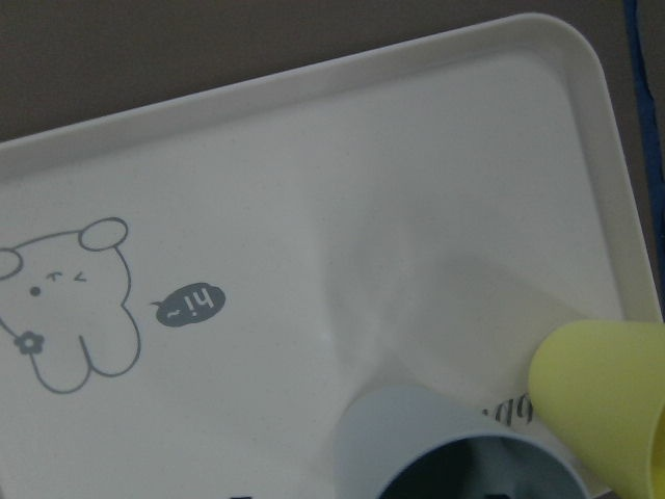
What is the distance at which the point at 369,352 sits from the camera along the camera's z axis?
216mm

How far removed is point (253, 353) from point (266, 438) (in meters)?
0.037

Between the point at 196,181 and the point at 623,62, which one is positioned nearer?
the point at 196,181

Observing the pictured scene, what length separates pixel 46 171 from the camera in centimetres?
19.1

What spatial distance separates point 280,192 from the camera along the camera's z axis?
0.207m

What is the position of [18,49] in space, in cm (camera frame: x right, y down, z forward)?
(-12.4, -8.0, 18.9)

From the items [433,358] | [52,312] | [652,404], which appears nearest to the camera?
[652,404]

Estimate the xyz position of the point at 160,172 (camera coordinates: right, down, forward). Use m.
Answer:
(-0.071, -0.033, 0.199)

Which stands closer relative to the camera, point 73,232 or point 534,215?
point 73,232

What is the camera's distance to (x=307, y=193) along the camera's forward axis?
0.688 feet

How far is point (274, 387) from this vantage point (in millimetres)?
209

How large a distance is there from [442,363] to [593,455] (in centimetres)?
6.8

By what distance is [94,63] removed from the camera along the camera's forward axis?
0.194 meters

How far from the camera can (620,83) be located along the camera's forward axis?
23.5 centimetres

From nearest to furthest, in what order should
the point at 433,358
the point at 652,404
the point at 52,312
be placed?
1. the point at 652,404
2. the point at 52,312
3. the point at 433,358

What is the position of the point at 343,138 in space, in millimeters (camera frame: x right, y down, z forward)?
(5, -50, 212)

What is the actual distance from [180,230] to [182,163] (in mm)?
28

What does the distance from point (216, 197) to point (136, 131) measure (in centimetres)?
4.1

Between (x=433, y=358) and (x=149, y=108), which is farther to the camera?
(x=433, y=358)

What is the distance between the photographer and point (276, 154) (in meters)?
0.207

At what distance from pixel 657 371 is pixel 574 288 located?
0.073m

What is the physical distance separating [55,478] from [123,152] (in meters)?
0.135

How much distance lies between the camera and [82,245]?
194 millimetres
